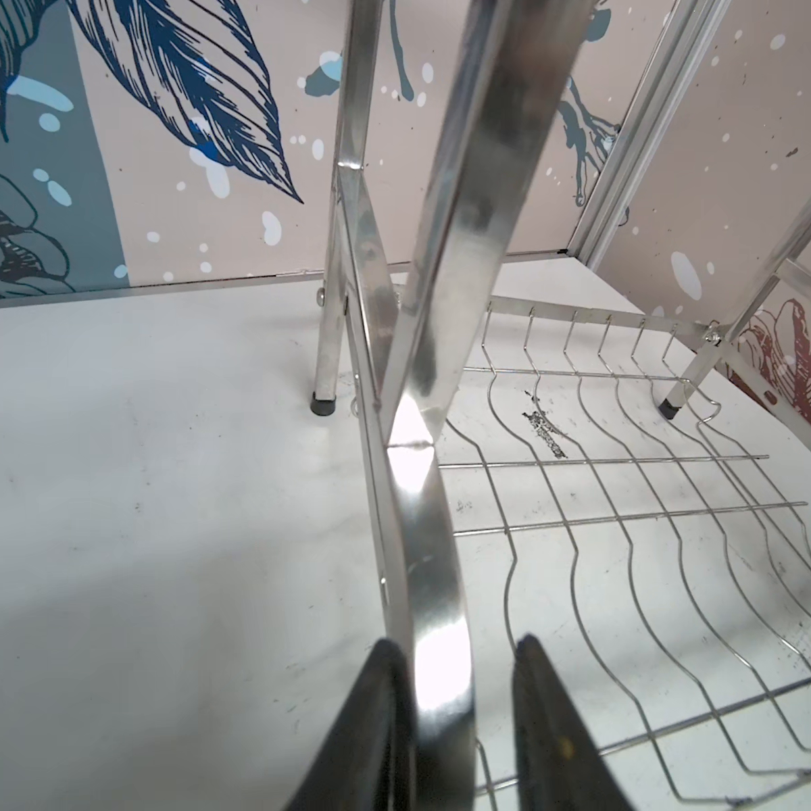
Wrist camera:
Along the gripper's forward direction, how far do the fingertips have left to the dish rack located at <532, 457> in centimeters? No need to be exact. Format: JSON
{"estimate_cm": 21}
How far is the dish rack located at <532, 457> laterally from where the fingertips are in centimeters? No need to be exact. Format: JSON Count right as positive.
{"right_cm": 6}
